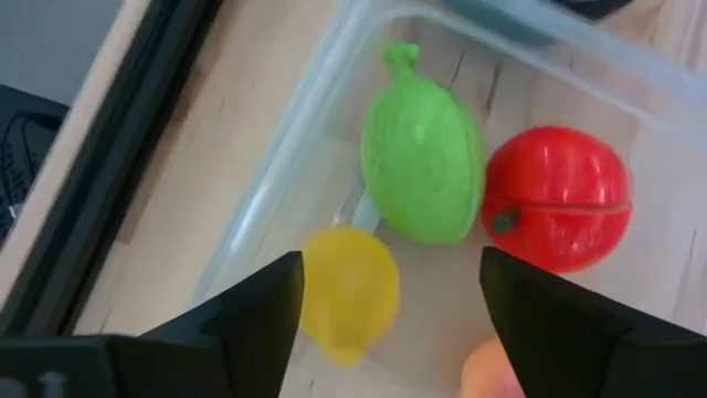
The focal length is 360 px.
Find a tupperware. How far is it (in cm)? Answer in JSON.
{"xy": [580, 81], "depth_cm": 18.9}
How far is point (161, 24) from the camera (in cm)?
16.3
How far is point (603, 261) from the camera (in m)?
0.18
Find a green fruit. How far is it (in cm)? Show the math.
Position in the image: (423, 145)
Edge pixels: (423, 76), (423, 241)
Size in pixels = 241 − 76 = 165 px
Actual size ≈ 6.3 cm
Depth = focal length × actual size ÷ size in pixels = 360 × 6.3 ÷ 165 = 13.7 cm
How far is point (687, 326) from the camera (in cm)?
17.8
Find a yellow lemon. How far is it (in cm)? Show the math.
Position in the image: (351, 280)
Edge pixels: (349, 365), (352, 228)
Size in pixels = √((352 − 349)² + (365 − 228)²) = 137 px
Actual size ≈ 5.2 cm
Depth = focal length × actual size ÷ size in pixels = 360 × 5.2 ÷ 137 = 13.7 cm
